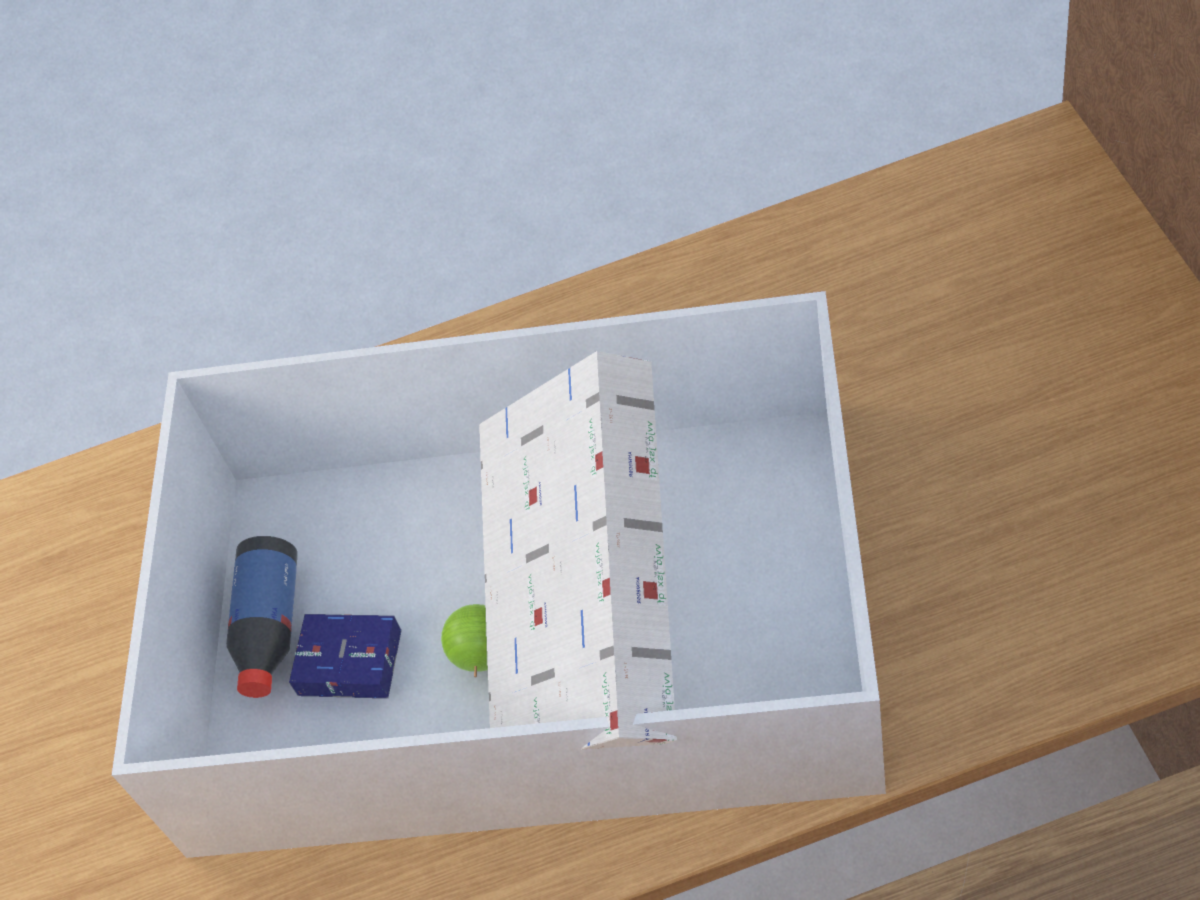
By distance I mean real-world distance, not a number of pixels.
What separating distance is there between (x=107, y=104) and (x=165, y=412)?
6.969 feet

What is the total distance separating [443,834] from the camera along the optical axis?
1509 millimetres

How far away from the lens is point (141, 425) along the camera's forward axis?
119.88 inches

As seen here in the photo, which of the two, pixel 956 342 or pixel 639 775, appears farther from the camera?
pixel 956 342

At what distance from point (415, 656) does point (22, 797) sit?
1.222ft

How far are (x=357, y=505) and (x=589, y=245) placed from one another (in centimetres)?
147.6

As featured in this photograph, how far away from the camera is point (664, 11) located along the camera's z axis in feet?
11.258

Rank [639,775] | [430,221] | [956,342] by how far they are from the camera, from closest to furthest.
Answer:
[639,775] < [956,342] < [430,221]

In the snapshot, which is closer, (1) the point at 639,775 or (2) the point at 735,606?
(1) the point at 639,775

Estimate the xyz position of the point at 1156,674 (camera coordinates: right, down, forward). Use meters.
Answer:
(0.466, 0.188, 1.489)

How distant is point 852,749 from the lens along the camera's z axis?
1.397 meters

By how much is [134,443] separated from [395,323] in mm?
1300

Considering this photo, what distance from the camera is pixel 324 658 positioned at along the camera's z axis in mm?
1590

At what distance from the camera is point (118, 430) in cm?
304.7

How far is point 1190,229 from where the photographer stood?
169.0cm

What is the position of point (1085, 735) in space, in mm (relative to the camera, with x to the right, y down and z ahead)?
(406, 239, 1487)

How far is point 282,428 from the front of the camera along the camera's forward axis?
66.50 inches
